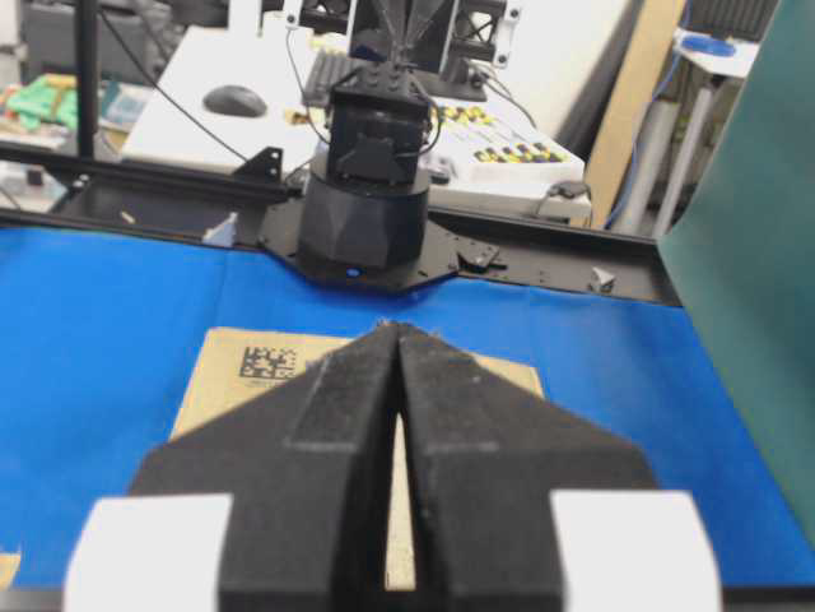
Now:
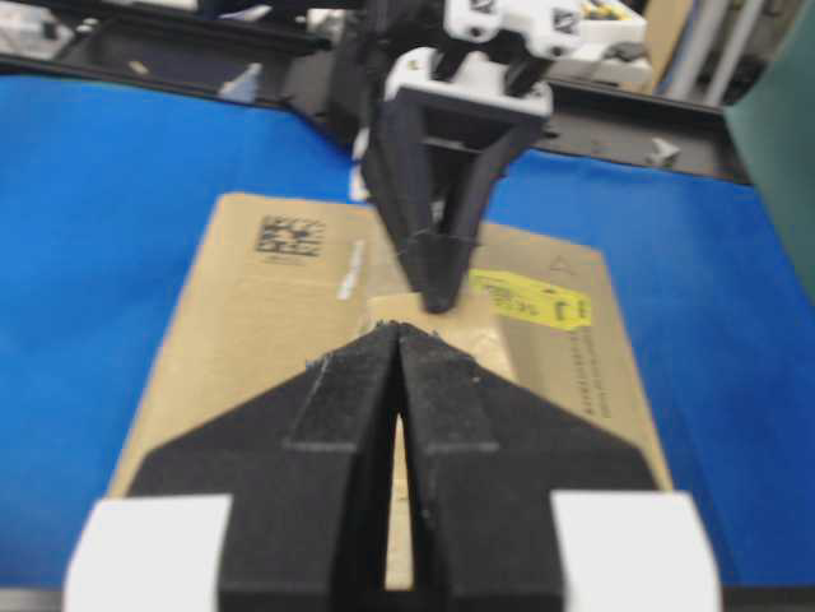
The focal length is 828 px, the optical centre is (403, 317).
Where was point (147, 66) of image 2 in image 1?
[135, 217]
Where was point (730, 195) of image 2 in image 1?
[662, 317]
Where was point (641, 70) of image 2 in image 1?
[583, 206]
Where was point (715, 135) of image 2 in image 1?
[650, 264]
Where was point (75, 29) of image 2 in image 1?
[69, 185]
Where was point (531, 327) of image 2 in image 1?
hidden
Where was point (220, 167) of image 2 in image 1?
[203, 305]
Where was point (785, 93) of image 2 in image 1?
[703, 226]
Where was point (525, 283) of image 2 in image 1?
hidden
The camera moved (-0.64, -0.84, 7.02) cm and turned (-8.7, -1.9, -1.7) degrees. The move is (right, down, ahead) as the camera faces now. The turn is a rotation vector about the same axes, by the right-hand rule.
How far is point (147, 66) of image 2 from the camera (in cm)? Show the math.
Same point in image 1: (135, 217)
Lens distortion: small
Corrected for the turn = (135, 217) rotated by (8.7, 1.9, 1.7) degrees = (162, 80)
Disparity in x = 162 - 147 = 15 px
Pixels from centre = 162 - 403 = -241 px
Depth = (focal length * move right - pixels from centre * move ahead) / disparity = (828 * (-0.64) - (-241) * 7.02) / 15 = (-529.92 - (-1691.82)) / 15 = 1161.9 / 15 = 77.5 cm
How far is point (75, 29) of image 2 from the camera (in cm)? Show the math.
Same point in image 1: (69, 185)
Lens distortion: small
Corrected for the turn = (69, 185) rotated by (8.7, 1.9, 1.7) degrees = (95, 45)
Disparity in x = 95 - 75 = 20 px
Pixels from centre = 95 - 403 = -308 px
Depth = (focal length * move right - pixels from centre * move ahead) / disparity = (828 * (-0.64) - (-308) * 7.02) / 20 = (-529.92 - (-2162.16)) / 20 = 1632.24 / 20 = 81.6 cm
